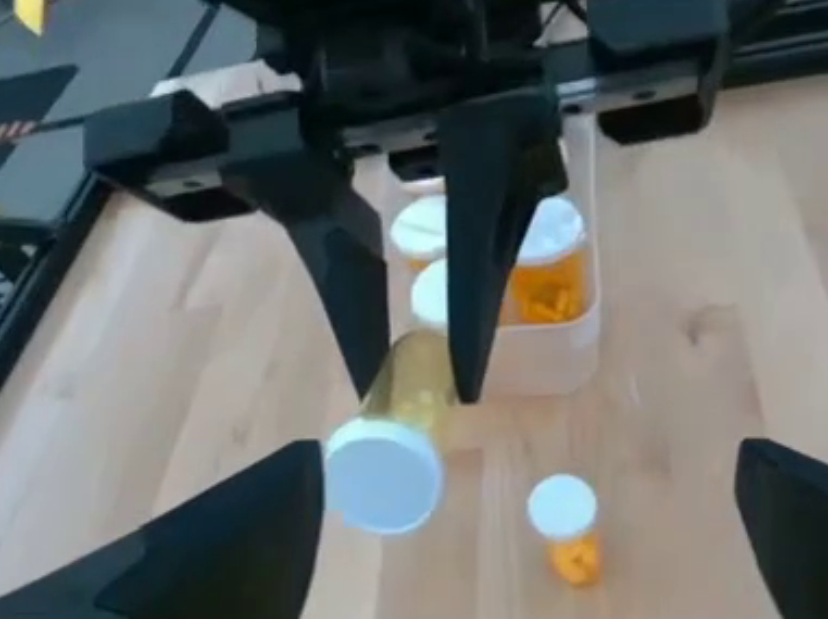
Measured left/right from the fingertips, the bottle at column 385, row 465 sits 1.1 inches left.
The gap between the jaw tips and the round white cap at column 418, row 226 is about 11.3 inches.
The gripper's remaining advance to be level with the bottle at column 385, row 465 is 1.3 inches.
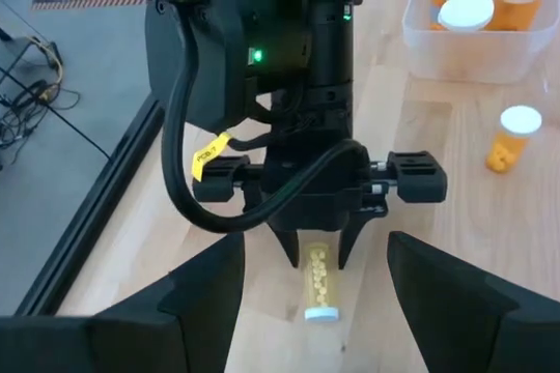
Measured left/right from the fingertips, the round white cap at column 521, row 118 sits 6.4 inches right.
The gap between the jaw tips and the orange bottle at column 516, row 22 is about 13.3 inches.
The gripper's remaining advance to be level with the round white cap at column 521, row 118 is 6.1 inches.
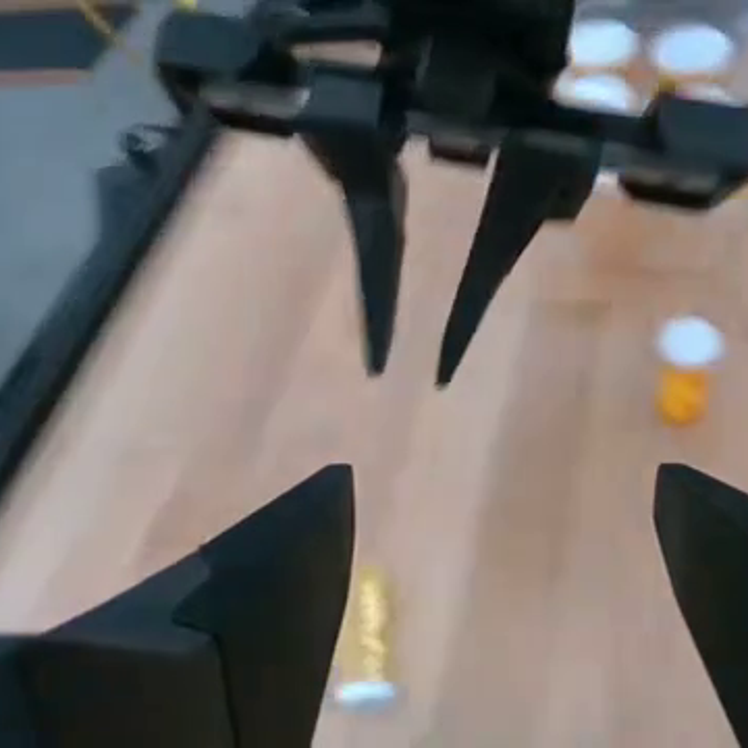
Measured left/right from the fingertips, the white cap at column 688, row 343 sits 3.9 inches right.
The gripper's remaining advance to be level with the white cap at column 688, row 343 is 7.7 inches.
